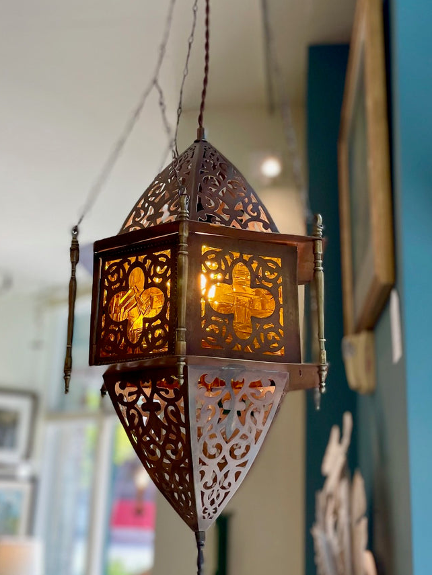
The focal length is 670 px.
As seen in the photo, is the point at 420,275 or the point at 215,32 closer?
the point at 420,275

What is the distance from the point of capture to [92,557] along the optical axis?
4.90 meters

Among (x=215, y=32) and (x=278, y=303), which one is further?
(x=215, y=32)

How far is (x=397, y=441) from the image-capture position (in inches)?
48.5

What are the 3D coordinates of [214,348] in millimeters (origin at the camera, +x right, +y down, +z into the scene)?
(-2, 62, 673)

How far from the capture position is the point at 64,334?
18.4 feet

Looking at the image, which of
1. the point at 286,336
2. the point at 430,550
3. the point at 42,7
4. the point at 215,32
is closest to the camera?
the point at 286,336

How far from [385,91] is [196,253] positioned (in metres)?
0.88

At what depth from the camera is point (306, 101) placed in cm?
226

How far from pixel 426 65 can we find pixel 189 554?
1.54 meters

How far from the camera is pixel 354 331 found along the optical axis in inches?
71.3

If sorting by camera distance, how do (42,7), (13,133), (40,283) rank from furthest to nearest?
1. (40,283)
2. (13,133)
3. (42,7)

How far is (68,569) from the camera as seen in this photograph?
5.04m

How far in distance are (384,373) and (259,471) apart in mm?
880

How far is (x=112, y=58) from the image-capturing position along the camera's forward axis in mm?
2088

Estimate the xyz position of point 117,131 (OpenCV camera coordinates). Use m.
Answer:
(-0.35, -0.55, 2.37)

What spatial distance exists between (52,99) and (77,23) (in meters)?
0.35

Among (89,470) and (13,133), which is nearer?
(13,133)

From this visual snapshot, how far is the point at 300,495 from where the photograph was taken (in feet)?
7.16

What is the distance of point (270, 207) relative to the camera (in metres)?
2.02

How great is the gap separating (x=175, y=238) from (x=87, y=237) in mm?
2145

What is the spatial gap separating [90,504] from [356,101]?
164 inches

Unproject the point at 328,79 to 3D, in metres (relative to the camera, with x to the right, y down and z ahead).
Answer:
(0.37, -0.69, 2.24)
